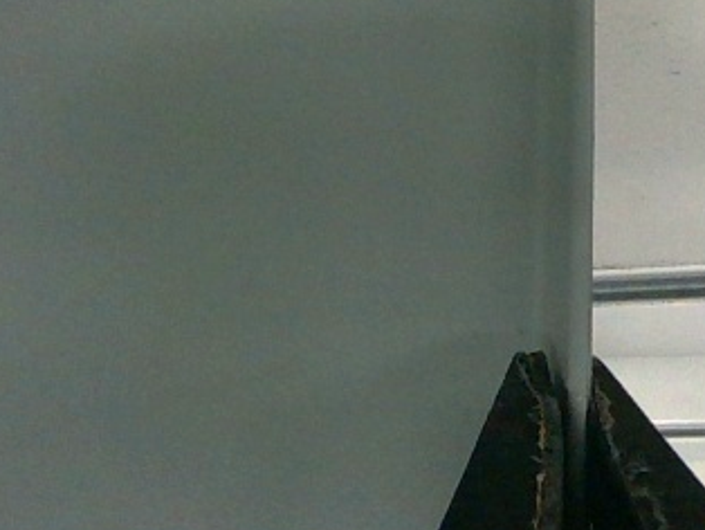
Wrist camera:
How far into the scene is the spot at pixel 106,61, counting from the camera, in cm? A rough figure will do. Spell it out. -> sixteen centimetres
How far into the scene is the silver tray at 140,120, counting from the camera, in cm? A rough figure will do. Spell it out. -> fifteen centimetres
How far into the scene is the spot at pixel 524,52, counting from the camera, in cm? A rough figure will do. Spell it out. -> twelve centimetres
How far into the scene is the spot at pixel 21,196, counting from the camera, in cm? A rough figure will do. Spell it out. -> sixteen centimetres
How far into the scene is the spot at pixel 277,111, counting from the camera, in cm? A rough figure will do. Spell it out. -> fourteen centimetres
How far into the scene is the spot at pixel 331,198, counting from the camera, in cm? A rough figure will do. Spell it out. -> thirteen centimetres
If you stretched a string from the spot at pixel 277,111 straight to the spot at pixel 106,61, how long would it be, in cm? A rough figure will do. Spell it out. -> four centimetres
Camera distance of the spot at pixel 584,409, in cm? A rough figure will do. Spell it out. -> nine centimetres
